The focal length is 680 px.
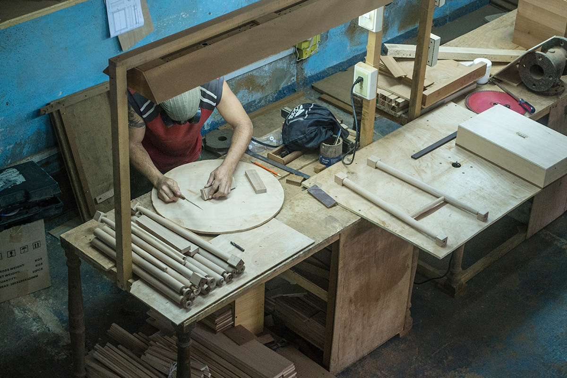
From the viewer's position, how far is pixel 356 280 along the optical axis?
396 centimetres

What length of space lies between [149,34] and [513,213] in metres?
3.29

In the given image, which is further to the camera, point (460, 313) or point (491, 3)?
point (491, 3)

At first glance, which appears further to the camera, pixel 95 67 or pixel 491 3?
pixel 491 3

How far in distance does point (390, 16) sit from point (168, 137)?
12.9ft

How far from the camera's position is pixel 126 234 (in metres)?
3.01

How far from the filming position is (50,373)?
168 inches

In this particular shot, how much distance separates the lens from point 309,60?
6.92 metres

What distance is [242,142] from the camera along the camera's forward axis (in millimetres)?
4113

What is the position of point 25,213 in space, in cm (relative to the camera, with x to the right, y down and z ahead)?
(-169, 16, 447)

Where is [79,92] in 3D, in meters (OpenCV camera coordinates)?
(-1.54, -0.73, 5.14)

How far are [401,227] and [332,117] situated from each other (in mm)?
895

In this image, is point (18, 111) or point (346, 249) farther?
point (18, 111)

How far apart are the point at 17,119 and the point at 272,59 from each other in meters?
2.48

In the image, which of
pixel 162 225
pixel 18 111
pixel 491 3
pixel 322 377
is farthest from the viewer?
pixel 491 3

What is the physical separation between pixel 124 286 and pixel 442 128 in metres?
2.23

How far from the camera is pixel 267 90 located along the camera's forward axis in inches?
262

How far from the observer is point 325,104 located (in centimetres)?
680

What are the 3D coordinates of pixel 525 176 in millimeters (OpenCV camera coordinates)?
(1354, -73, 3807)

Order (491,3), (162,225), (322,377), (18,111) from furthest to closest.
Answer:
(491,3)
(18,111)
(322,377)
(162,225)

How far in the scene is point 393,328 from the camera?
4.48m

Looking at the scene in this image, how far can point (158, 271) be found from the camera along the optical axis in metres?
3.09

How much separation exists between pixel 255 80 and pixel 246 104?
0.25 meters
